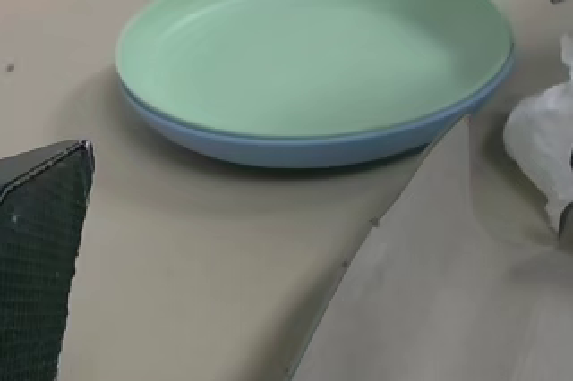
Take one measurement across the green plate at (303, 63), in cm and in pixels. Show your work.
Actual size ≈ 17.9 cm
Edges: (115, 63), (513, 63)
Apparent size = 513 − 115 = 398 px
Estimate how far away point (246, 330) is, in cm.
20.7
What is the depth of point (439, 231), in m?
0.22
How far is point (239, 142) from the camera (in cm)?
26.9
